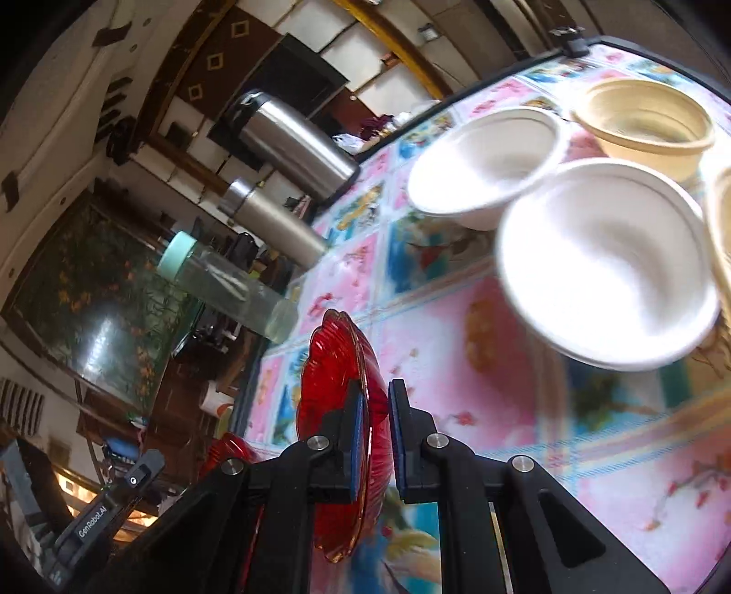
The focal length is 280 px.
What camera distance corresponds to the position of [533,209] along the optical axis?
0.462 ft

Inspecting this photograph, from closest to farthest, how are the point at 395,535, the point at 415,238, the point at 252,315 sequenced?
the point at 395,535 < the point at 415,238 < the point at 252,315

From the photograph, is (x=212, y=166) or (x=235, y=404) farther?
(x=212, y=166)

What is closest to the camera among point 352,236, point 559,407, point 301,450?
point 301,450

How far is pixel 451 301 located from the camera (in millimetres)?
213

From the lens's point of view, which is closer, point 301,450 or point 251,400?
point 301,450

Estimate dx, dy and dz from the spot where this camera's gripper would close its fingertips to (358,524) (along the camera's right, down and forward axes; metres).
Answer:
(-0.007, 0.050, -0.037)

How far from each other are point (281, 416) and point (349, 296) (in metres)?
0.162

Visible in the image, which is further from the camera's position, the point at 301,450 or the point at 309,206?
the point at 309,206

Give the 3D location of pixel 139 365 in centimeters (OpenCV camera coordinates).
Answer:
(-239.5, 52.0, 211.0)

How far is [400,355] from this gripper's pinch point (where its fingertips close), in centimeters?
9.7

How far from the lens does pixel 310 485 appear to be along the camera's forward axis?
6.4cm

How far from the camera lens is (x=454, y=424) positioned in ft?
0.533

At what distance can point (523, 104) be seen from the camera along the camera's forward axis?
27.2 cm

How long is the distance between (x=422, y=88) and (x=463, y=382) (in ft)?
7.898

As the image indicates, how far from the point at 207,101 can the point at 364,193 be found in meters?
2.612

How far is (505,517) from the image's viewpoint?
2.20 inches

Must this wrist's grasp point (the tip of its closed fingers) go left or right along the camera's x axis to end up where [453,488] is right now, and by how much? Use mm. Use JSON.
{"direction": "right", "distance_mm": 19}

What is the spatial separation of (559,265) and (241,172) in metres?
3.050

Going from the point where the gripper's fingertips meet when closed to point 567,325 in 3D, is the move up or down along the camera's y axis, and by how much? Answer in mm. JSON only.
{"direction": "up", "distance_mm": 32}

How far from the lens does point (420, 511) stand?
5.63 inches

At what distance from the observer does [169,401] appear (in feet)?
7.135

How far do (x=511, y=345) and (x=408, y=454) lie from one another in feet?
0.382

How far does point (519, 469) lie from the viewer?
0.063 m

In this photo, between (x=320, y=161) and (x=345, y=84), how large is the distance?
1842mm

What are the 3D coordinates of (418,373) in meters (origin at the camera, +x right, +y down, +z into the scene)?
(0.034, 0.044, 0.203)

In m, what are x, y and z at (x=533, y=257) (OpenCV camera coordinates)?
(0.091, -0.032, 0.139)
